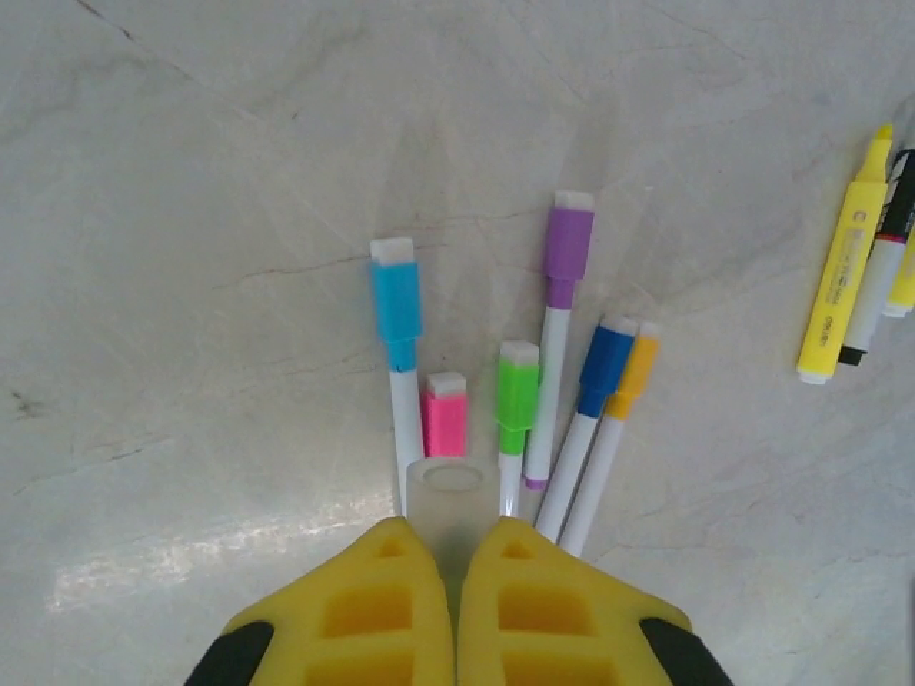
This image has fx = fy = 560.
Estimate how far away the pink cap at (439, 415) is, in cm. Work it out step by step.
Actual size ~ 1.5 cm
Edges: (422, 415), (466, 415)
Size in the image = 466 - 422 = 44 px
Depth = focal length * actual size / size in the image = 560 * 1.5 / 44 = 19.1 cm
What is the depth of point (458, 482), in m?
0.086
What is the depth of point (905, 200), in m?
0.269
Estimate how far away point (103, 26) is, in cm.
13.2
